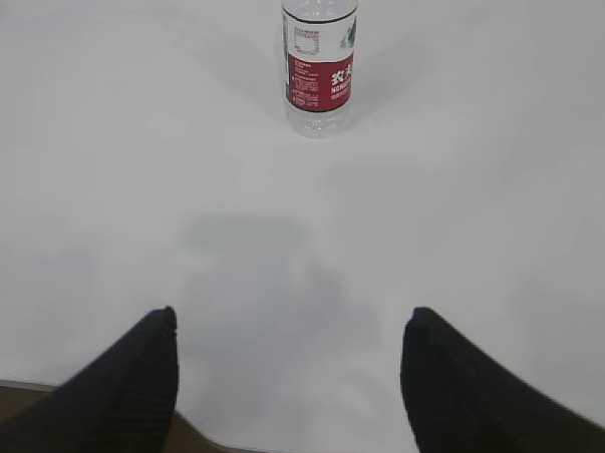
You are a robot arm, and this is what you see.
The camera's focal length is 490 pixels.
Relative to where the gripper currently aims, the red-and-white label lies 3.3 centimetres to the right and 3.6 centimetres up.
Relative to the end effector, the bottle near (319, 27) falls on the right.
The distance from the camera to the red-and-white label comes out to 40.9 centimetres.
The forward distance from the fingertips along the tool axis to the bottle is 32.2 centimetres.
